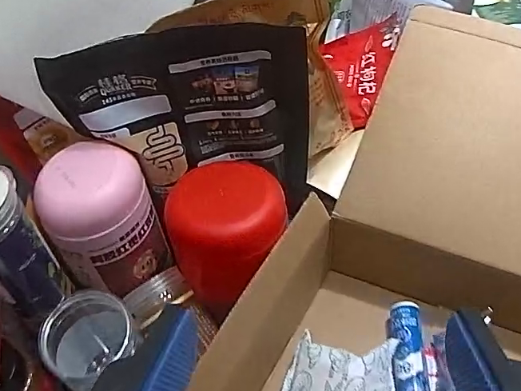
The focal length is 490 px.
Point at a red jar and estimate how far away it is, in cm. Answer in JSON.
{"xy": [227, 227], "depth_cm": 36.8}
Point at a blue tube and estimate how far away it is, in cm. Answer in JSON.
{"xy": [408, 373], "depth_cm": 39.9}
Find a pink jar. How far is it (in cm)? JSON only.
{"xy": [99, 221], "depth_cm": 38.5}
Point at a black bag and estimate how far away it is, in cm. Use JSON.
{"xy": [181, 117], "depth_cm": 42.7}
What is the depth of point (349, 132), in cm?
55.7
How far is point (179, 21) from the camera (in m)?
0.382
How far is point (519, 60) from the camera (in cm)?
46.2
